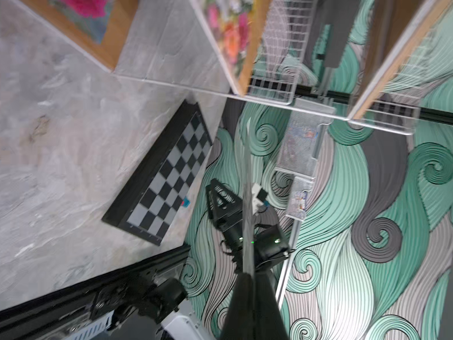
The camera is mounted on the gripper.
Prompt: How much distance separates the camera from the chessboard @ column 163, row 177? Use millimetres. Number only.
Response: 487

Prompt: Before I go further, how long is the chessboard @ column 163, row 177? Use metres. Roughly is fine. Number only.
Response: 0.35

